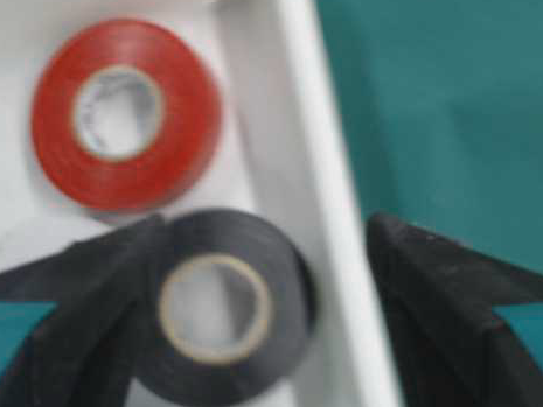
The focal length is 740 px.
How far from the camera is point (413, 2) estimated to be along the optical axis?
0.27 metres

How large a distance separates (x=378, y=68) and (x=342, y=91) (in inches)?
0.61

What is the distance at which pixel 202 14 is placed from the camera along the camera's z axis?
0.952 feet

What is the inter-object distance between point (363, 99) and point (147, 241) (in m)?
0.14

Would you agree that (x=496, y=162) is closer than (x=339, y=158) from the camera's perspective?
No

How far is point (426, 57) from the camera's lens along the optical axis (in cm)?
26.9

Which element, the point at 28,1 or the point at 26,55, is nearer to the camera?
the point at 28,1

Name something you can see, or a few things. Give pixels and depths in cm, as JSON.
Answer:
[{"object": "black roll", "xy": [218, 306], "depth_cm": 28.1}, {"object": "red roll", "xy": [127, 113], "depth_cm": 29.4}]

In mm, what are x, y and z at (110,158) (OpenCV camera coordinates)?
(-59, -17, 271)

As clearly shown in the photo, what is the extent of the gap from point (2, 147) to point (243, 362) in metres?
0.14

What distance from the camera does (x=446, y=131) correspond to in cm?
26.6

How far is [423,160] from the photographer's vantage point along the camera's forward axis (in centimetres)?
26.8

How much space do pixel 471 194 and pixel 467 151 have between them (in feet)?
0.05

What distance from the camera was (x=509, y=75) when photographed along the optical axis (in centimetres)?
26.3

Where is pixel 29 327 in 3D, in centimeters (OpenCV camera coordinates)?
(-3.2, 1.6, 9.7)

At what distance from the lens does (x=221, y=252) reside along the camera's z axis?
9.86 inches

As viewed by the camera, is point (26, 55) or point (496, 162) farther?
point (26, 55)

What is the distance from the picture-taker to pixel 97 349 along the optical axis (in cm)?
13.6
